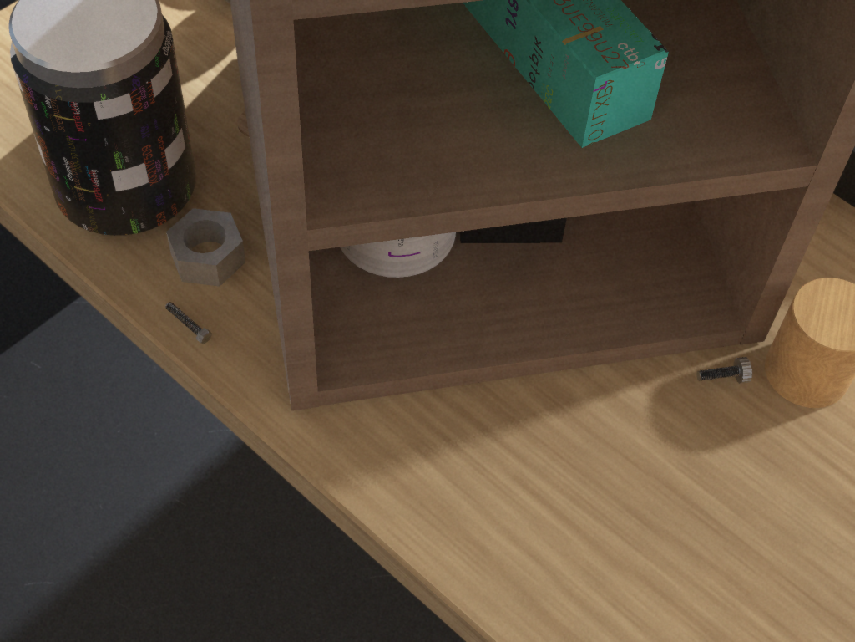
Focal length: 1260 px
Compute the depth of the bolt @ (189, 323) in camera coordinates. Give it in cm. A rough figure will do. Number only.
70
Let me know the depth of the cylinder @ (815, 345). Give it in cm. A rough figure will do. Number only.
65
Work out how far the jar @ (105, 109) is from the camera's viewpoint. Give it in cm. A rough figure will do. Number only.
65
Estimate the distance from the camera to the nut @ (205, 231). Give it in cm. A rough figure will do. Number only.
74
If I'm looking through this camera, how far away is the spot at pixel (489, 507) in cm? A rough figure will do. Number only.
65
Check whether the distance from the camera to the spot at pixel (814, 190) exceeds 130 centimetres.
no
